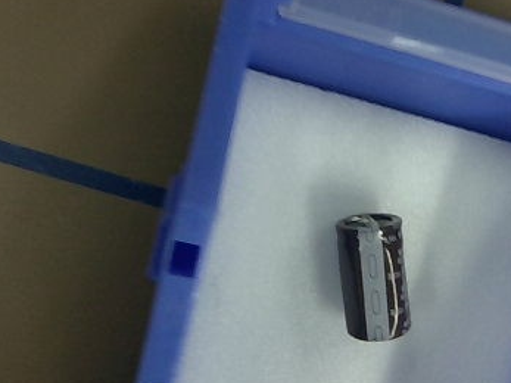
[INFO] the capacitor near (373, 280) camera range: 300 mm
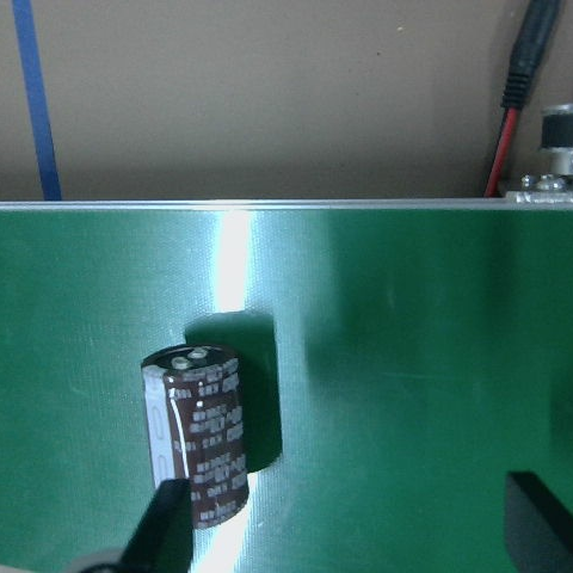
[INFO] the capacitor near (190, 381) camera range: 161 mm
